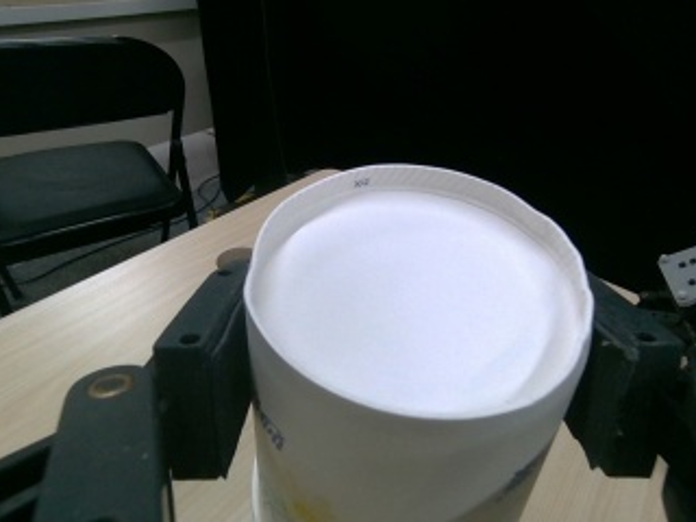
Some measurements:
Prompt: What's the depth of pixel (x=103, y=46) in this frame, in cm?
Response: 84.7 centimetres

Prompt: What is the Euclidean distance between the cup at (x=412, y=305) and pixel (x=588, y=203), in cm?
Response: 100.0 centimetres

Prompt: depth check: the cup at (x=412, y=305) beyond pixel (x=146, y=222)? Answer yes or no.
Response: no

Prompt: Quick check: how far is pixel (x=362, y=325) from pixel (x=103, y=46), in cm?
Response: 97.3 centimetres

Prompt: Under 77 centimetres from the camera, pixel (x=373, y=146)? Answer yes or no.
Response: no

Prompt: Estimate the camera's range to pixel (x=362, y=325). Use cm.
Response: 7.8 centimetres

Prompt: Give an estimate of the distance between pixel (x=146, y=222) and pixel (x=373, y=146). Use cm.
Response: 60.9 centimetres

